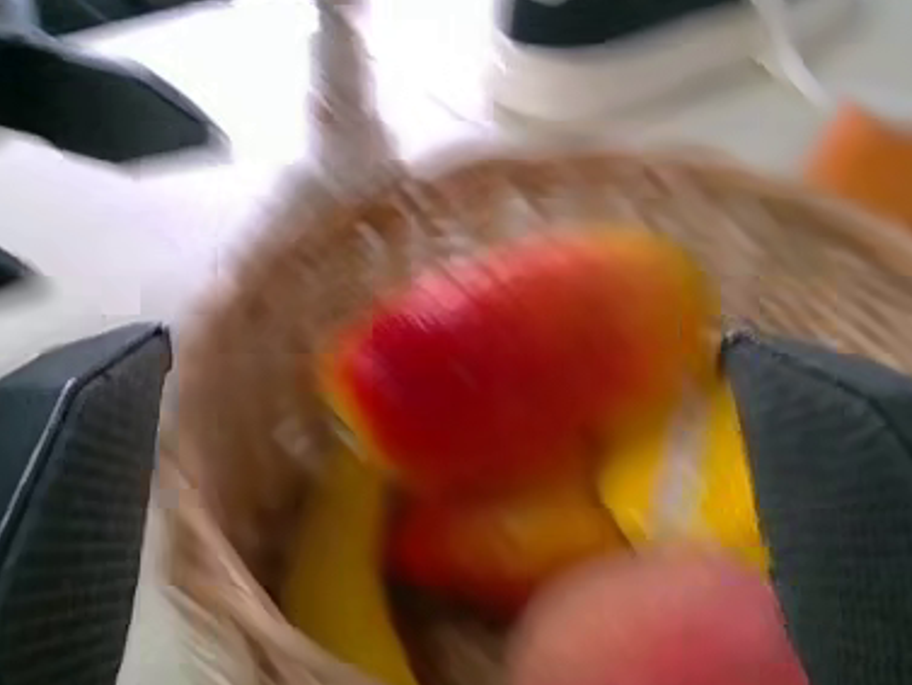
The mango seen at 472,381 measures 5.3 cm across.
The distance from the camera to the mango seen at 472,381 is 22.2 cm.
